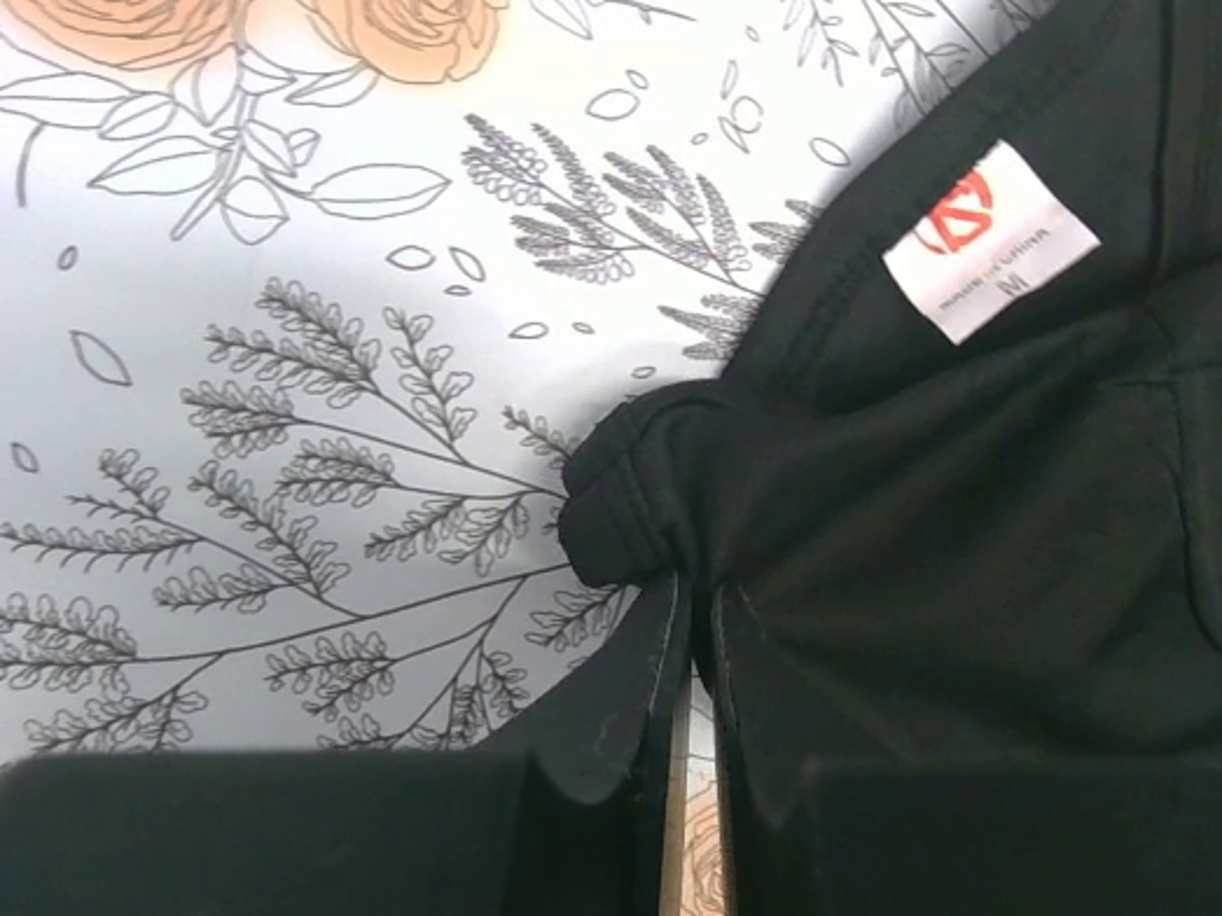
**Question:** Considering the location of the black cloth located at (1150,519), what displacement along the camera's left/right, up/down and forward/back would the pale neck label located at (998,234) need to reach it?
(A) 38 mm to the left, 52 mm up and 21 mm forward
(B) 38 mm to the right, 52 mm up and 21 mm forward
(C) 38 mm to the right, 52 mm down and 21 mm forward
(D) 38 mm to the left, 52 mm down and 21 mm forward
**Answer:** C

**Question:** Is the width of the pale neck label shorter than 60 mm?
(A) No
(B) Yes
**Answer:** B

